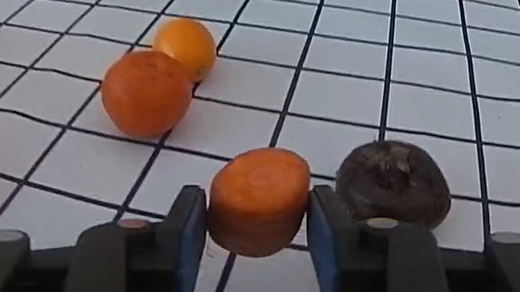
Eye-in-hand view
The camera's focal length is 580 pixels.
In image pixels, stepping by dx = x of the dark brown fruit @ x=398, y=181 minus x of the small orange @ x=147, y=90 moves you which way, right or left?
Right.
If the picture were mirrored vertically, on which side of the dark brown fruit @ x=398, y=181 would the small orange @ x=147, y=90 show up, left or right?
Left.
